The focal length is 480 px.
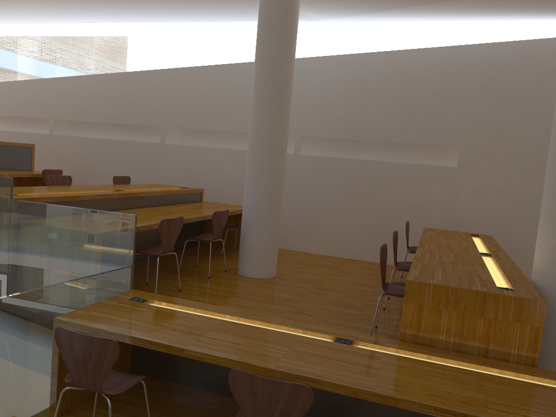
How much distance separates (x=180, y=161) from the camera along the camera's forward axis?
294 inches

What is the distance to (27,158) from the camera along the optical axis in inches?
288

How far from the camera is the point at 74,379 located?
245 centimetres

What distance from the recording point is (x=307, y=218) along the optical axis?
687cm

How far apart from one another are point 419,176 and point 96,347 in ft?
16.3

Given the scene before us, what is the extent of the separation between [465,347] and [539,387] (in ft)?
1.52

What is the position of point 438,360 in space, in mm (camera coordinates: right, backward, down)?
(901, -2705, 856)

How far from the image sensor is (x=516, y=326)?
2717 mm

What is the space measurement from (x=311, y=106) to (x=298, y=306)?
342 centimetres

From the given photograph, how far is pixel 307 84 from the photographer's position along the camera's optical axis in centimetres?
675

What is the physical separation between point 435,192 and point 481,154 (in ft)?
2.39

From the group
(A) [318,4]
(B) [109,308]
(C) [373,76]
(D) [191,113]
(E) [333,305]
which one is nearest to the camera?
(B) [109,308]

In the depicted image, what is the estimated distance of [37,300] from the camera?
2760 millimetres

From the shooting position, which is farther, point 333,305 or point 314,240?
point 314,240

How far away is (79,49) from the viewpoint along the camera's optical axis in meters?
8.09

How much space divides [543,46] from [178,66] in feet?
16.6

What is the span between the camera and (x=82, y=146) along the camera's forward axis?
804 cm

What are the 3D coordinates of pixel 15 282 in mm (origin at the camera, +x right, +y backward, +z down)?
(-2057, -3773, 581)

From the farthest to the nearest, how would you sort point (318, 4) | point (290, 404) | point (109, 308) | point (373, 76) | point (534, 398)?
point (373, 76) > point (318, 4) > point (109, 308) > point (534, 398) > point (290, 404)

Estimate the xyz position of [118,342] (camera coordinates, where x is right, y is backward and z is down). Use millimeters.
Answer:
(-1104, -3335, 927)

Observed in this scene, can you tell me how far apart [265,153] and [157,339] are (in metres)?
2.77

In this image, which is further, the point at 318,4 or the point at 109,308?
the point at 318,4

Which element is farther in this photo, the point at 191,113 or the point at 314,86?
the point at 191,113
